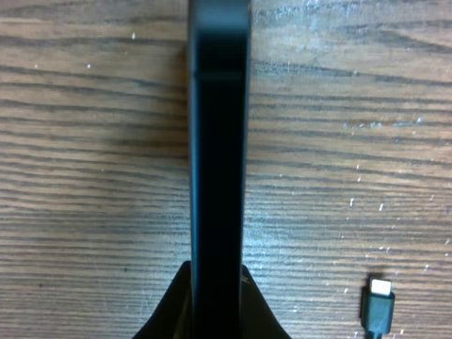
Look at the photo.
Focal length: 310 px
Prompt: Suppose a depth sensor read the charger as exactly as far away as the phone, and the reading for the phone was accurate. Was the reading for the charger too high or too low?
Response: Too low.

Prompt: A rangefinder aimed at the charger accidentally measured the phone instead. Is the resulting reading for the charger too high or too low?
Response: Too low.

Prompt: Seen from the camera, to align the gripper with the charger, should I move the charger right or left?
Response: Left.

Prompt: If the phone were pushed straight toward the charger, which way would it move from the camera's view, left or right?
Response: Right.

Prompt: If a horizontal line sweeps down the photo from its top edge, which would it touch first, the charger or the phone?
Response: The phone.

